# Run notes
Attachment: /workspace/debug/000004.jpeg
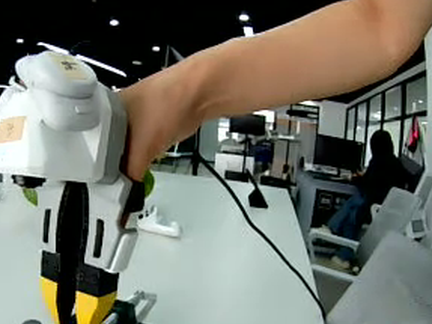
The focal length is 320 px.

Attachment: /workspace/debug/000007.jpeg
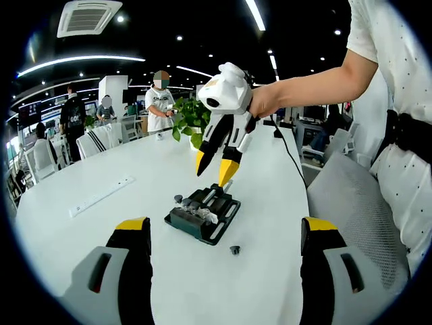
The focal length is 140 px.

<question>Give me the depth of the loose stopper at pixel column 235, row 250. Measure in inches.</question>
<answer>8.7 inches.</answer>
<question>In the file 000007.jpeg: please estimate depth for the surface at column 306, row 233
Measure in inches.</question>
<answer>2.7 inches.</answer>
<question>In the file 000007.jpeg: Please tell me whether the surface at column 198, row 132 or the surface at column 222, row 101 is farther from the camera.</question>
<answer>The surface at column 198, row 132.</answer>
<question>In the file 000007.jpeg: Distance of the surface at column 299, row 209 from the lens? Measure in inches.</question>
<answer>12.9 inches.</answer>
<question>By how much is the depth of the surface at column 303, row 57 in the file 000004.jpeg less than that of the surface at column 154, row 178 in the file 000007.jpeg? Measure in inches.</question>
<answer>10.7 inches.</answer>
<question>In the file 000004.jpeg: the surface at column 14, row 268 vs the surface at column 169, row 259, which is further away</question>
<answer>The surface at column 169, row 259.</answer>
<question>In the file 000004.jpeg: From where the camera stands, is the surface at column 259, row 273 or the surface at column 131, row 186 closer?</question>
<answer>The surface at column 131, row 186.</answer>
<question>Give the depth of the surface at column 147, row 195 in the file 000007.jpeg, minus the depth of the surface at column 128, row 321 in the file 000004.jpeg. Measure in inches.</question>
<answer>3.9 inches.</answer>
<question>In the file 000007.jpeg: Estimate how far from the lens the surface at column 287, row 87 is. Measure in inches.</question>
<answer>8.4 inches.</answer>
